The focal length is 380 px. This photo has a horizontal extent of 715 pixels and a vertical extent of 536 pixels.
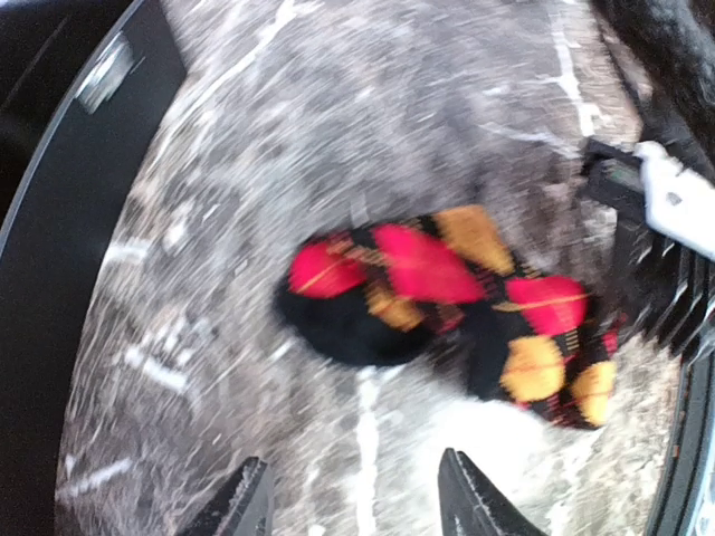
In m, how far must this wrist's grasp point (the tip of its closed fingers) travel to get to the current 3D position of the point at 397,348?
0.092

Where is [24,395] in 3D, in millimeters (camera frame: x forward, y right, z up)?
(126, -149, -58)

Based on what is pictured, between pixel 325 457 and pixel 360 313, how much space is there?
0.072m

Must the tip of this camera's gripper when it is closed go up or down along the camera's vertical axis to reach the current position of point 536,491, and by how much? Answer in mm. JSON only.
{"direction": "down", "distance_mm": 67}

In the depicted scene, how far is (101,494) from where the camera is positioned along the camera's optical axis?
0.152 m

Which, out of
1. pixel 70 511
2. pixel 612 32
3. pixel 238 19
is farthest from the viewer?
pixel 612 32

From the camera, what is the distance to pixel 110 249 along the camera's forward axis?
7.26 inches

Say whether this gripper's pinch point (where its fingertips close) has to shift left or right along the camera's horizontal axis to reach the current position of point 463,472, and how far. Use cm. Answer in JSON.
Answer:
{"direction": "right", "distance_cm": 2.4}

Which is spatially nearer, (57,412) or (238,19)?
(57,412)

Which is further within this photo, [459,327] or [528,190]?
[528,190]

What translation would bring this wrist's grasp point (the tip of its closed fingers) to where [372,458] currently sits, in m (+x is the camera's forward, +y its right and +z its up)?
(0.077, 0.009, -0.037)

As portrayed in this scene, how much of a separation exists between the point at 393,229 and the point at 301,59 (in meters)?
0.134

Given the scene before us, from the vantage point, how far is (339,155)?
0.206 meters

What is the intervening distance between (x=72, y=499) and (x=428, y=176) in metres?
0.275

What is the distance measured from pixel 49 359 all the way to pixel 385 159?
0.207 metres

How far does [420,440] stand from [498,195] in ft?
0.459

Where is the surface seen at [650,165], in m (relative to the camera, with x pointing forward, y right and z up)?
(0.121, 0.126, 0.043)

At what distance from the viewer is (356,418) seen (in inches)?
6.83

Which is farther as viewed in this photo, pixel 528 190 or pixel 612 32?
pixel 612 32

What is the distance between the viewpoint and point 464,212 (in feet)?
0.628

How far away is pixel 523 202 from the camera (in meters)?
0.207

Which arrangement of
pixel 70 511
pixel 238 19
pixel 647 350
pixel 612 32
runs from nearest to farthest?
pixel 70 511 < pixel 647 350 < pixel 238 19 < pixel 612 32

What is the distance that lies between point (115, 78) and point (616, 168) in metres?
0.230

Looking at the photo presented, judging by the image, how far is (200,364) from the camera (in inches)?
6.87

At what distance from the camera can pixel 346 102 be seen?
21.5 cm

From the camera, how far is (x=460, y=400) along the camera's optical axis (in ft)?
0.585

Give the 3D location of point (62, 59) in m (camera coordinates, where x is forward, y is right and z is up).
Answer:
(0.166, -0.177, 0.129)
